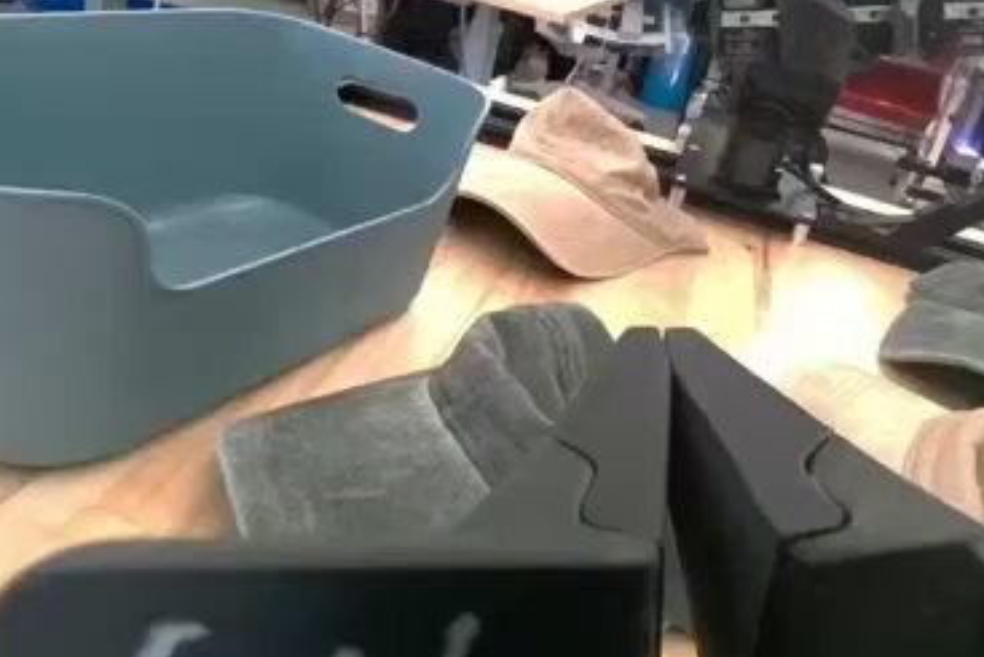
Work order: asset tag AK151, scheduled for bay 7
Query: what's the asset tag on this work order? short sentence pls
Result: The asset tag is AK151.
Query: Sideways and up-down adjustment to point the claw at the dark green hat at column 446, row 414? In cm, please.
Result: 6.3 left and 12.1 down
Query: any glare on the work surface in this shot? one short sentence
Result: Yes, there's a bright washed-out patch on the right side of the wooden surface.
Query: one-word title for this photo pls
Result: Caps
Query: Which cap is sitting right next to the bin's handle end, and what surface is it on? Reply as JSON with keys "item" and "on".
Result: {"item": "tan cap", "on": "wooden surface"}
